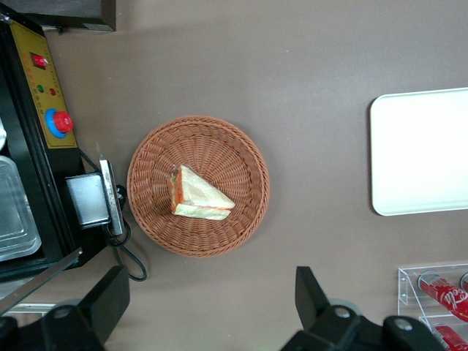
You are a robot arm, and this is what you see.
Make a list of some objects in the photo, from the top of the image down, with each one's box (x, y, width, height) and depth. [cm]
- black machine: [0, 3, 106, 280], 50.4 cm
- white tray: [370, 88, 98, 128], 61.4 cm
- brown wicker basket: [127, 116, 143, 141], 60.6 cm
- clear plastic container: [0, 156, 41, 106], 53.8 cm
- sandwich: [167, 165, 68, 55], 52.3 cm
- clear plastic container: [398, 263, 70, 78], 66.8 cm
- red soda can: [418, 272, 50, 50], 57.6 cm
- clear plastic container: [2, 303, 54, 25], 67.7 cm

